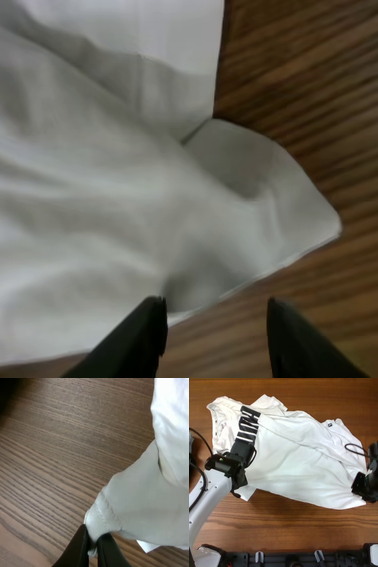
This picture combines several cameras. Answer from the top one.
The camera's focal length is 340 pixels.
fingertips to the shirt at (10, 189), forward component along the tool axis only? 4.3 centimetres
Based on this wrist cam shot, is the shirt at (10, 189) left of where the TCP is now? Yes
